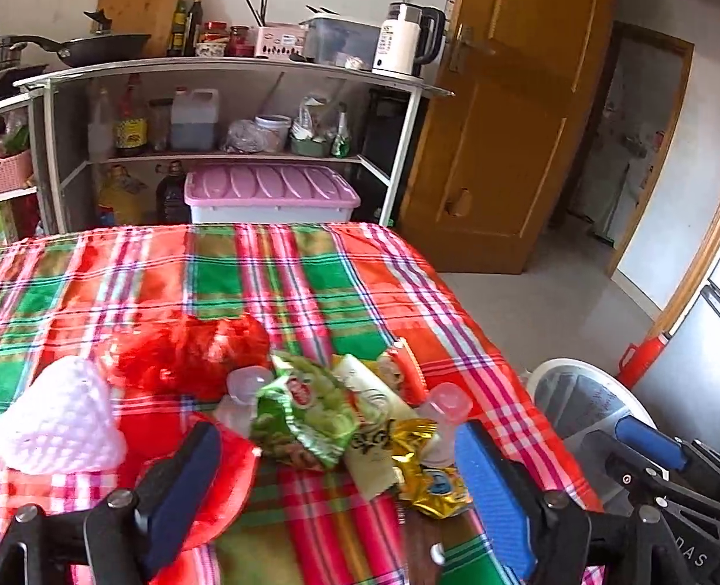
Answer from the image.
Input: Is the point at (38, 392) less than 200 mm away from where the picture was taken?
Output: Yes
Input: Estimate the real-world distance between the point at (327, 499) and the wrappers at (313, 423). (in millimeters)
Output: Roughly 52 mm
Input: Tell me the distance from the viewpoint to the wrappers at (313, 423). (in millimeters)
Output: Roughly 165 mm
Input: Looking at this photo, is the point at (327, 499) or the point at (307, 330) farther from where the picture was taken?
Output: The point at (307, 330)
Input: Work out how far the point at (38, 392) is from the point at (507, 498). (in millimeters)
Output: Roughly 183 mm
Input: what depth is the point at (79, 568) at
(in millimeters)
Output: Roughly 96 mm
